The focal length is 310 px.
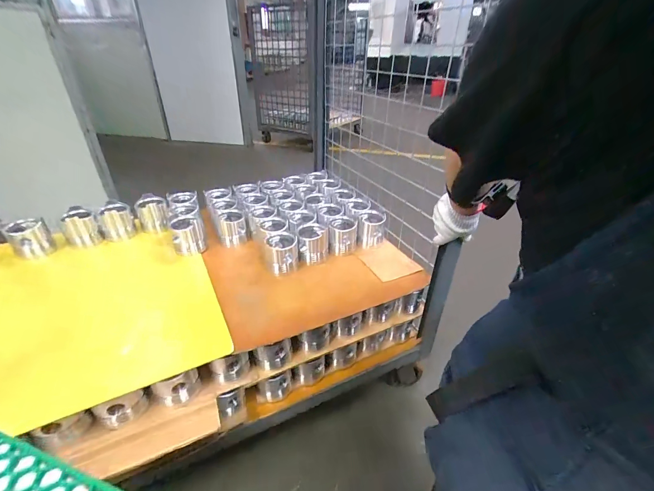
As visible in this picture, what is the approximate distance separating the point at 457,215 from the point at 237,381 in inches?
21.39

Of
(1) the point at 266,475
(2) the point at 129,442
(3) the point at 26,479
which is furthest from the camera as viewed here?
(1) the point at 266,475

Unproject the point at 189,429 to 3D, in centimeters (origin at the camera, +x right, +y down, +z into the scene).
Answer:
(-24.0, 32.2, 54.6)

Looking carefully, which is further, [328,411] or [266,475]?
[328,411]

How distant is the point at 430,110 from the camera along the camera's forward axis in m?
0.729

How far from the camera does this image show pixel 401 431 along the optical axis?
79.3 centimetres

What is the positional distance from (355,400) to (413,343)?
0.728 feet

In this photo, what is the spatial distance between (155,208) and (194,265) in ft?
0.653

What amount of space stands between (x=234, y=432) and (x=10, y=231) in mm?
736

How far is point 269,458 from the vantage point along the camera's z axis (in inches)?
28.60

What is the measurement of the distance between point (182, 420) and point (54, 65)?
1.527m

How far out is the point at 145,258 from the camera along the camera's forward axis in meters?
0.865

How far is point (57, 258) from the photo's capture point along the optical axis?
2.731ft

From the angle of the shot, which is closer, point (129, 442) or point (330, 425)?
point (129, 442)

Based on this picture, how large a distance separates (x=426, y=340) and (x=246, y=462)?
524 millimetres

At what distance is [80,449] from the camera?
52.2 cm

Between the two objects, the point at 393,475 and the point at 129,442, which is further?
the point at 393,475

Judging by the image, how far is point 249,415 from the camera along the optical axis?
681mm

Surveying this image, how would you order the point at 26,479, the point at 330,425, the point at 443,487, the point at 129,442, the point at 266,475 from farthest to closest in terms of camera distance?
the point at 330,425 > the point at 266,475 > the point at 129,442 > the point at 443,487 > the point at 26,479

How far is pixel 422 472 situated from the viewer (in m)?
0.740

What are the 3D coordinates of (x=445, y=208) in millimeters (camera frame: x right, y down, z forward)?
(236, -74, 627)

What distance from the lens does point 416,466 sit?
0.747 metres

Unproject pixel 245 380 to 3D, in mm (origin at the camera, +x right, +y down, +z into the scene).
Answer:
(-169, 279, 649)
